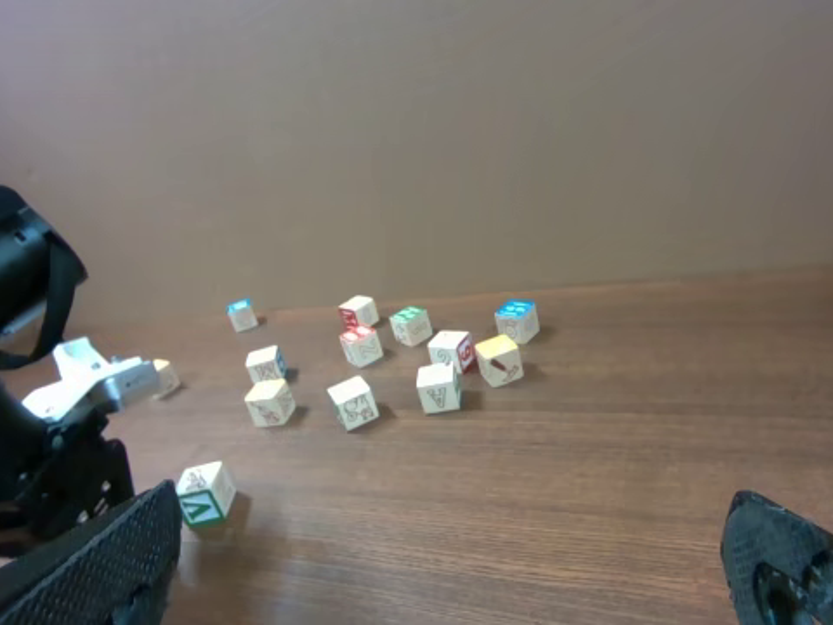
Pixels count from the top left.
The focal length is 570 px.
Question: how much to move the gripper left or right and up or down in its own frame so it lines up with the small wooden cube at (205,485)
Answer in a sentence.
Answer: You'd move 172 millimetres to the left and 199 millimetres down.

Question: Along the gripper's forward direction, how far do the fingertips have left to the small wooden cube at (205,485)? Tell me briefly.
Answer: 229 millimetres ahead.

